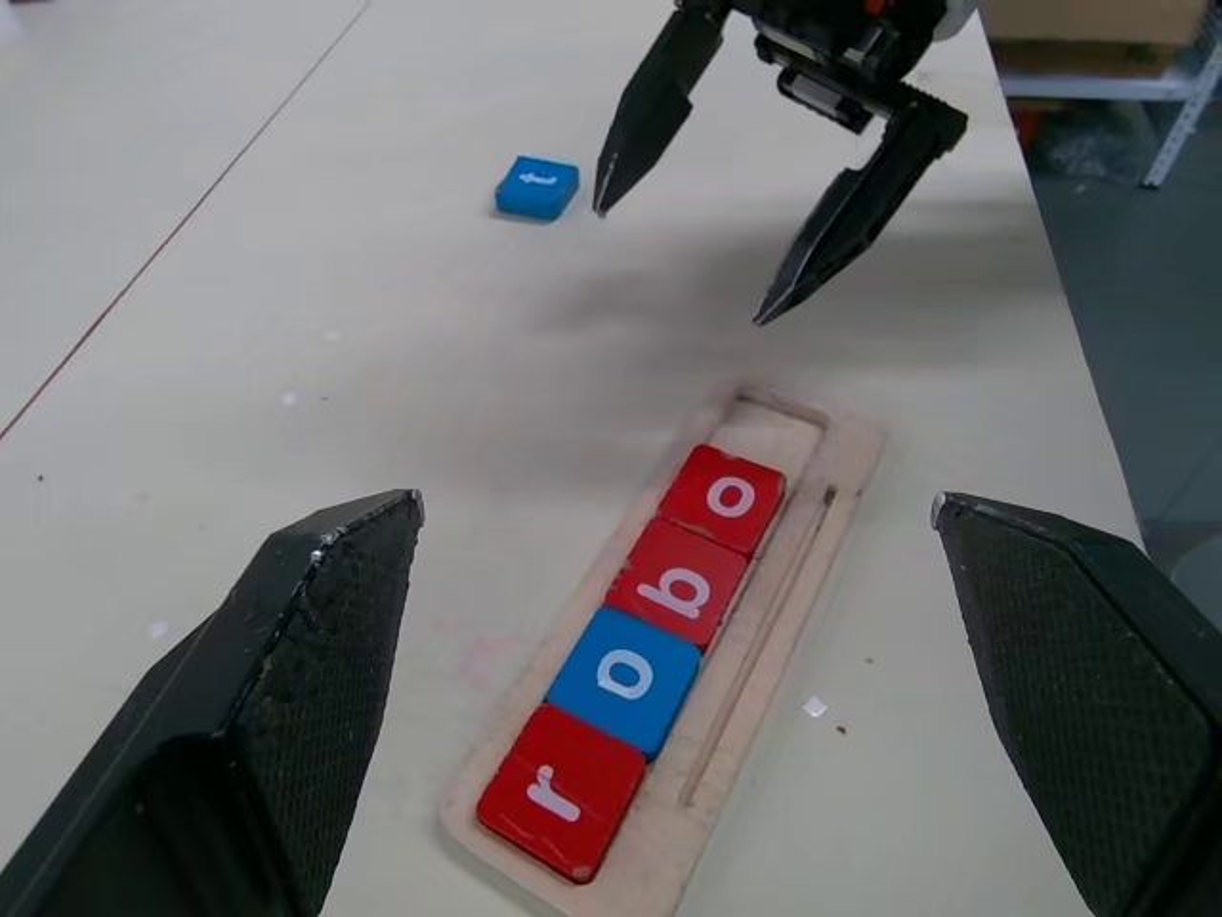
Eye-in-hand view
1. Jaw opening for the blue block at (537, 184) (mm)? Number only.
32
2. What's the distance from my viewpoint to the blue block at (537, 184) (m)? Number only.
0.318
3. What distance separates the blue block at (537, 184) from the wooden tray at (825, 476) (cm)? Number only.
18.0
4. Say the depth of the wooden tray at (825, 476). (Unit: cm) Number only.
22.9
